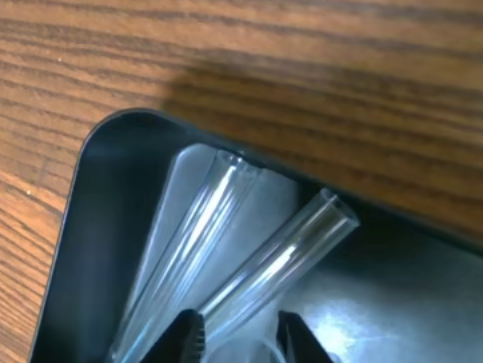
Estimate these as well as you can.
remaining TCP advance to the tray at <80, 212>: 5cm
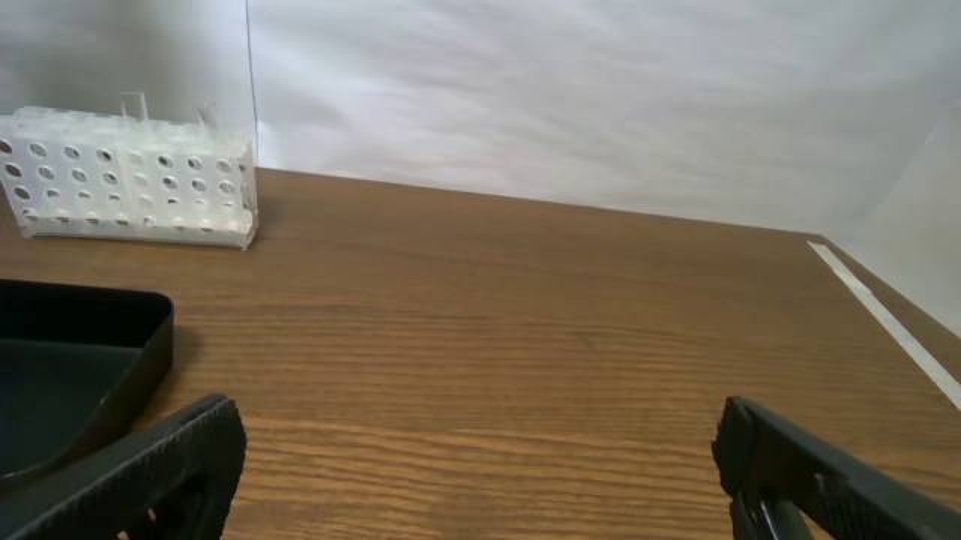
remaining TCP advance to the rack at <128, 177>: 32cm
